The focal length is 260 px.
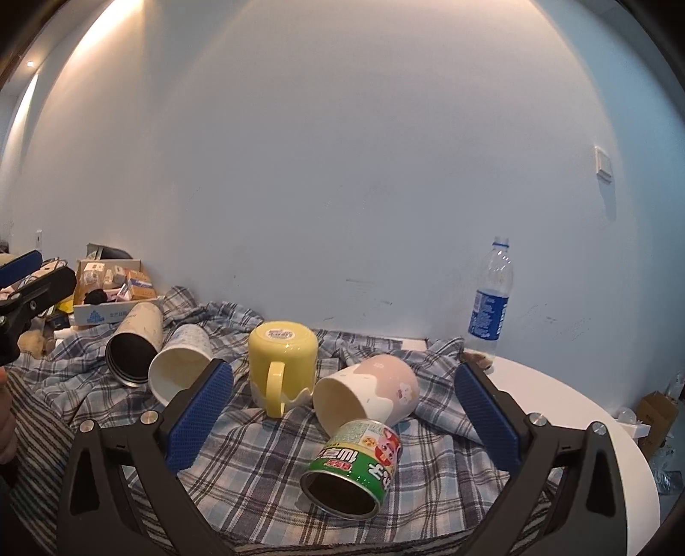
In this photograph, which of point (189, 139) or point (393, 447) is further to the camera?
point (189, 139)

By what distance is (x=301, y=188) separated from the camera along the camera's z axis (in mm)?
493

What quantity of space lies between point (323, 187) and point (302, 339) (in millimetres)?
322

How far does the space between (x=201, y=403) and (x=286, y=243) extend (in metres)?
0.463

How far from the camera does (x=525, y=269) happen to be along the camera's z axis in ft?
1.639

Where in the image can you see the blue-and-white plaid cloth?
[266, 453]

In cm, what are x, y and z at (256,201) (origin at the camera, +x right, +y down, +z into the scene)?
(-17.5, -17.4, 50.2)

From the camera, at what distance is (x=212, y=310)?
50.3 centimetres

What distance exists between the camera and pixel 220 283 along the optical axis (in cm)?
54.4

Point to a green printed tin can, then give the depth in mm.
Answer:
(353,468), 150 mm

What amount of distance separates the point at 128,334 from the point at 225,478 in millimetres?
206

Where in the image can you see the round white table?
(632,465)

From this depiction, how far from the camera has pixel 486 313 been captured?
38.9 centimetres

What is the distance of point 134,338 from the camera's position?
11.10 inches

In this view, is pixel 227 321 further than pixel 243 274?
No

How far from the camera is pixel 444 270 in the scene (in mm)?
514

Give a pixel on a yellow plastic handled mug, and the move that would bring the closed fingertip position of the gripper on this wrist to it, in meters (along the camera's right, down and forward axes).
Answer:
(283, 366), offset (-0.062, 0.047, 0.132)

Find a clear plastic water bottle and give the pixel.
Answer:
(490, 310)

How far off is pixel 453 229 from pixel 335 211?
24.0 cm

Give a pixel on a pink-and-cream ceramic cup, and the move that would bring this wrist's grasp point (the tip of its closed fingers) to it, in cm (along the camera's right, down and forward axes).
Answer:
(368,398), offset (2.4, 6.5, 9.2)

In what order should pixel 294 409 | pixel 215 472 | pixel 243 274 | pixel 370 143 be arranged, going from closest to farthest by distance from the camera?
pixel 215 472
pixel 294 409
pixel 370 143
pixel 243 274

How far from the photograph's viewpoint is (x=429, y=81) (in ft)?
1.376

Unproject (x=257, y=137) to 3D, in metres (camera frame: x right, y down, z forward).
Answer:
(-0.176, -0.311, 0.470)
